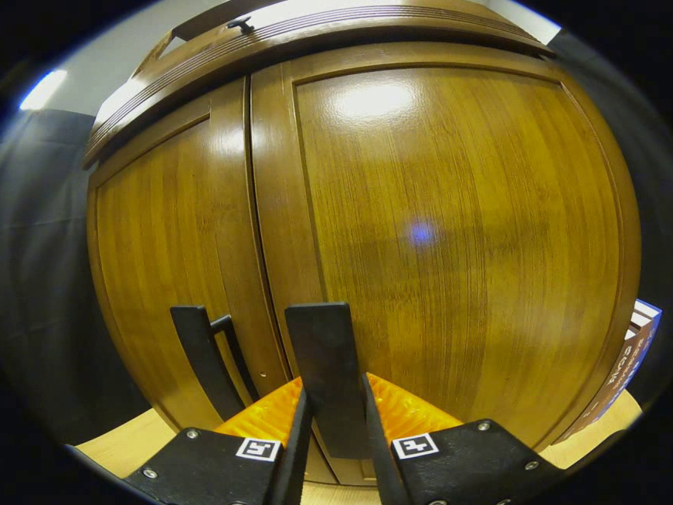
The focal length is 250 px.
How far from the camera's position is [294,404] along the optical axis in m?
0.105

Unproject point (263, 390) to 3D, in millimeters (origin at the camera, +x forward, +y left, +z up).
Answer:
(159, 57, -122)

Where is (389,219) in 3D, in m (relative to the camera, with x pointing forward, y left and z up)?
(0.133, -0.029, 0.021)

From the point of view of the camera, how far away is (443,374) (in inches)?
5.37

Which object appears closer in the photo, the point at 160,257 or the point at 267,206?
the point at 267,206

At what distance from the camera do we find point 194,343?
12.3 centimetres

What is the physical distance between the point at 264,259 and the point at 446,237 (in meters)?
0.110

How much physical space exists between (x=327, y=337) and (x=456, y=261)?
8.4 cm

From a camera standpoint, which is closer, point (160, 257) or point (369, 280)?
point (369, 280)

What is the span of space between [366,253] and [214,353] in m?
0.113

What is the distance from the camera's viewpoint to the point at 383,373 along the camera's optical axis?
0.146 meters

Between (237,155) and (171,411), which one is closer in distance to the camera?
(237,155)

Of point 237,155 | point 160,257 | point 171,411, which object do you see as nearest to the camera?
point 237,155

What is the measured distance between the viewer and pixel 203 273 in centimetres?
16.4

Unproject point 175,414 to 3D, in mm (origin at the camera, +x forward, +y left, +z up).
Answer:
(218, 226, -259)

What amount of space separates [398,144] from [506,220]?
80mm

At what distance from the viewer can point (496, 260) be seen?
4.80 inches

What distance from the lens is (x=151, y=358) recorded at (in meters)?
0.203

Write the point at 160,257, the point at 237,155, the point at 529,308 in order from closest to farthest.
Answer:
the point at 529,308 → the point at 237,155 → the point at 160,257

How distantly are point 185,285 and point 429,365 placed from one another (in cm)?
19.3

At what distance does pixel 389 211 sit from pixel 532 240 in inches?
3.65

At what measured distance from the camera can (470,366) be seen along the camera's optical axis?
0.131 meters

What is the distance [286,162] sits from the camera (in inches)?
5.50
